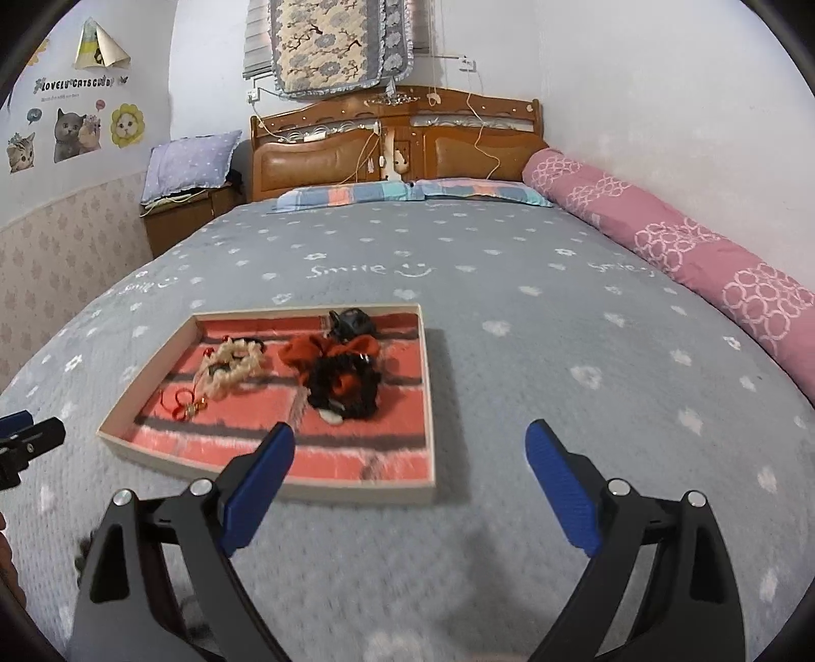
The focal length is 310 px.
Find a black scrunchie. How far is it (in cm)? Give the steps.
Pixel: (326, 368)
Opposite edges: (307, 380), (377, 390)
Span in the image = √((377 - 307)² + (390 - 380)²) = 71 px
Actual span ≈ 6.4 cm
Depth = focal length × actual span / span in the image = 310 × 6.4 / 71 = 27.9 cm
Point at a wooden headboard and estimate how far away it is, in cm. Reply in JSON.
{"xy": [360, 136], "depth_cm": 151.7}
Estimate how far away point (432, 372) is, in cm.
33.2
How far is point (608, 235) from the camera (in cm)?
86.7
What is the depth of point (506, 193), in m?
1.306
